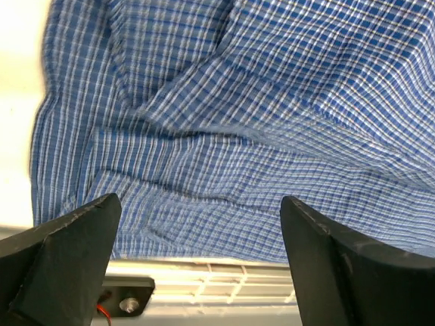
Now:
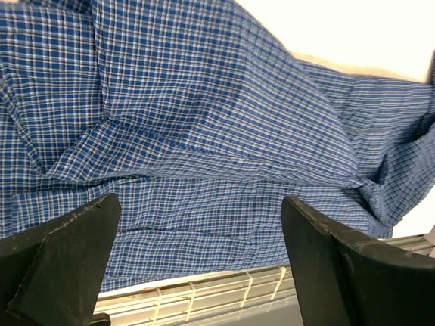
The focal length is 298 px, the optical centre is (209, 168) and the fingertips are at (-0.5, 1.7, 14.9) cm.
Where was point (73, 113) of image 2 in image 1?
[181, 40]
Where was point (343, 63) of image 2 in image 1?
out of view
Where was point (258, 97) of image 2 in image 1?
[426, 63]
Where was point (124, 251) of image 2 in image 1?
[192, 220]
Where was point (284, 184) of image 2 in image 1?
[392, 183]
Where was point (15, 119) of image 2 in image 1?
[113, 33]
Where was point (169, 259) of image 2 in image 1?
[238, 240]
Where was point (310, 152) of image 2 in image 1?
out of view
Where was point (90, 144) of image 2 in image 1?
[193, 84]
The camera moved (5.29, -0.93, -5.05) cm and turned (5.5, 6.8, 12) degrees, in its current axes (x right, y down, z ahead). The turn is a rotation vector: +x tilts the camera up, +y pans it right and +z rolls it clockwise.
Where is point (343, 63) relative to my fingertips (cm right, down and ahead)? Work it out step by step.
Match in image 1: out of view, so can't triangulate
Estimated depth ≈ 32.2 cm
Right of the camera ≈ 14.6 cm
Down from the camera ≈ -11.5 cm
From the fingertips = (right, down, depth) - fingertips = (14.6, -11.5, 32.2) - (-0.5, 1.7, 14.9) = (15.1, -13.2, 17.3) cm
Would the fingertips close on that exact spot? no
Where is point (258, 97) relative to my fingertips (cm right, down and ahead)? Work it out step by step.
Match in image 1: (426, 63)
Lens distortion: small
With the camera's turn undone = (426, 63) rotated by (-5.5, -6.8, -12) degrees = (350, 65)
Parallax in x = 350 - 258 = 92 px
Pixels from centre = 350 - 209 = 141 px
Depth = (focal length × move right - pixels from centre × move ahead) / parallax = (298 × 5.29 - 141 × (-5.05)) / 92 = (1576.42 - (-712.05)) / 92 = 2288.47 / 92 = 24.9 cm
Right of the camera = (x - centre x) × depth / focal length = (258 - 209) × 24.9 / 298 = 4.1 cm
Down from the camera = (y - centre y) × depth / focal length = (97 - 168) × 24.9 / 298 = -5.9 cm
From the fingertips = (right, down, depth) - fingertips = (4.1, -5.9, 24.9) - (-0.5, 1.7, 14.9) = (4.6, -7.6, 10.0) cm
Would the fingertips close on that exact spot? no
